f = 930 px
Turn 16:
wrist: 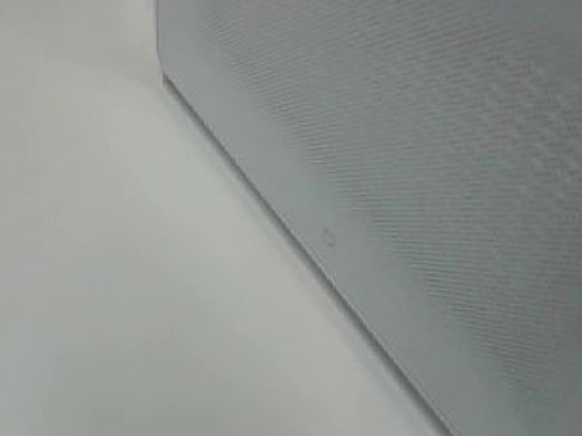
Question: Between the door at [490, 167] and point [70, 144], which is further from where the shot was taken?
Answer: Point [70, 144].

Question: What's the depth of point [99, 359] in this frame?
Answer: 0.415 m.

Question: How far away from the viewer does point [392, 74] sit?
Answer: 0.342 m.

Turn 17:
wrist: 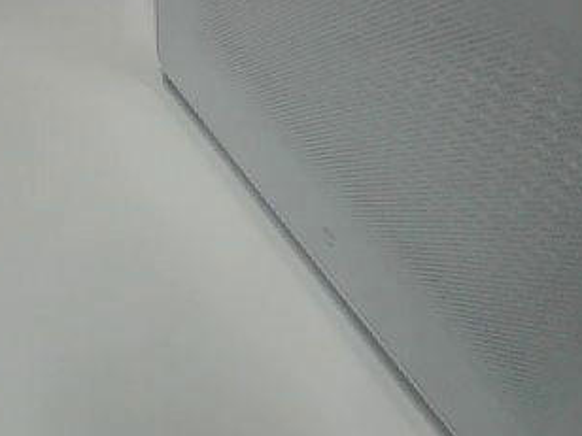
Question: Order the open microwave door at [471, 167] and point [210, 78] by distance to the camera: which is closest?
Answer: The open microwave door at [471, 167].

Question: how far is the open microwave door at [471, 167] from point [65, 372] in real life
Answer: 0.202 m.

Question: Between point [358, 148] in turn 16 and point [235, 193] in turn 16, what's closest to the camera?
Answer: Point [358, 148] in turn 16.

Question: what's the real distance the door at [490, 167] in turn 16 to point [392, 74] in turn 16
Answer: 0.054 m.

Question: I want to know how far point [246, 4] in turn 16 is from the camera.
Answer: 0.415 m.

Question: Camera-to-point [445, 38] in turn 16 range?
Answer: 0.309 m.

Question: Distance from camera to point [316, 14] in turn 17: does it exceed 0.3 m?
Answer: Yep.

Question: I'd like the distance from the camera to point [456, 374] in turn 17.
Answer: 0.383 m.

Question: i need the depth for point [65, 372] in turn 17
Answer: 0.410 m.

